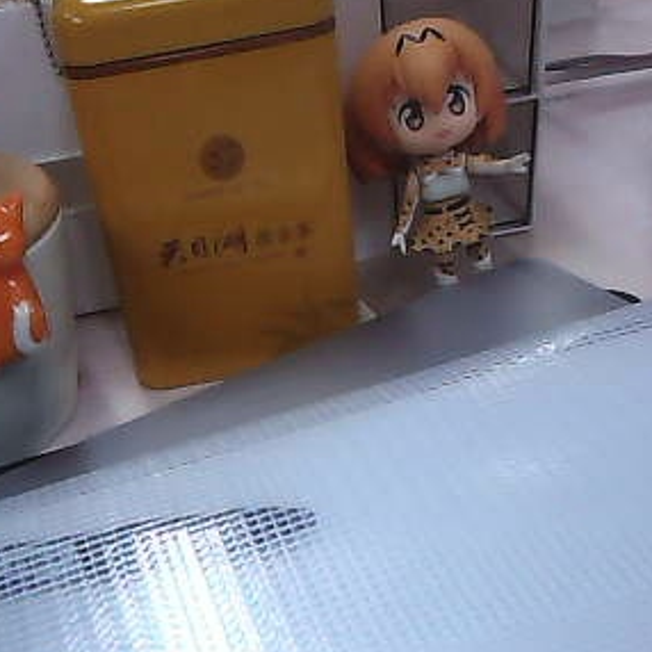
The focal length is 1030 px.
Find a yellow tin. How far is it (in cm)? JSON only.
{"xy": [194, 46], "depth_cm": 31.7}
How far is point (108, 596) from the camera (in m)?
0.255
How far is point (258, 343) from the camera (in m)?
0.382
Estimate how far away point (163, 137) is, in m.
0.333
